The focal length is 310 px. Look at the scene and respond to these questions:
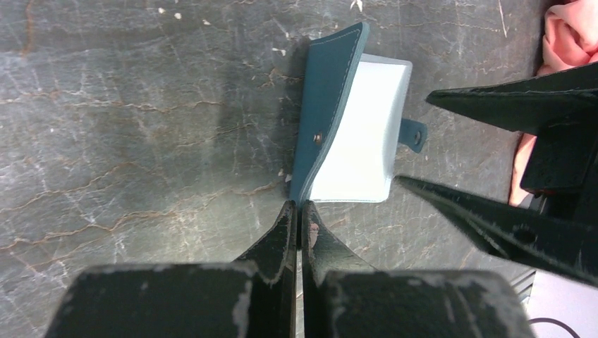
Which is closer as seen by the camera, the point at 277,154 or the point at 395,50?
the point at 277,154

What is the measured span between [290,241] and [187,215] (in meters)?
0.093

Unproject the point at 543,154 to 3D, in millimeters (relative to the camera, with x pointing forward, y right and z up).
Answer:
(192, 152, 10)

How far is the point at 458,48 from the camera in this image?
0.292 meters

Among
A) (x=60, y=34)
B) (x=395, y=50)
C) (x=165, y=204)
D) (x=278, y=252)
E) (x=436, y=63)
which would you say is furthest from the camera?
(x=436, y=63)

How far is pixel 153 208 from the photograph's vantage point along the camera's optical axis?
0.512 ft

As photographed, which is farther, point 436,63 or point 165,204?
point 436,63

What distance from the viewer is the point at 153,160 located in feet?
0.496

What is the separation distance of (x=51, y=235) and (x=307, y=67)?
155 mm

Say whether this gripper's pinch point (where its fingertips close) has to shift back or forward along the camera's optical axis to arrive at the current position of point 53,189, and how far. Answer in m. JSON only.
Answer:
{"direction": "back", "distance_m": 0.019}

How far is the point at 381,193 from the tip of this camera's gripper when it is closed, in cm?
8.8

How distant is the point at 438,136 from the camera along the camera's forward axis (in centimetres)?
30.4

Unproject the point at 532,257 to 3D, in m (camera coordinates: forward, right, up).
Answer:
(0.151, 0.114, -0.044)

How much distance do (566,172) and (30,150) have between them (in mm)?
264

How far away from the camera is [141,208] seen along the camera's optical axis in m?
0.153

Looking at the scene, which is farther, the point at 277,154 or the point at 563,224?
the point at 277,154

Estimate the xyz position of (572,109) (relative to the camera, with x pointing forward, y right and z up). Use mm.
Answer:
(162, 145, 33)

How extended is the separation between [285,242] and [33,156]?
11.3 cm

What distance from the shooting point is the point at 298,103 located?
0.645 ft

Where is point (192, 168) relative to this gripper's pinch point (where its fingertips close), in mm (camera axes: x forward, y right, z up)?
(14, -58, 19)

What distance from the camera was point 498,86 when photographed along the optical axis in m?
0.179

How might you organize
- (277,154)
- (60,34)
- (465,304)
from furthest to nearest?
(277,154) > (60,34) > (465,304)

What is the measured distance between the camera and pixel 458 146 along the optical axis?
1.095ft

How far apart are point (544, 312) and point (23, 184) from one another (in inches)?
34.29

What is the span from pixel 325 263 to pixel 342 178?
0.431ft

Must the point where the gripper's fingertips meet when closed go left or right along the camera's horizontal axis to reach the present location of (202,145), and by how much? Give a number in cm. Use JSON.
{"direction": "left", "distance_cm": 5.3}

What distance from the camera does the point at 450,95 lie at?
0.196 meters
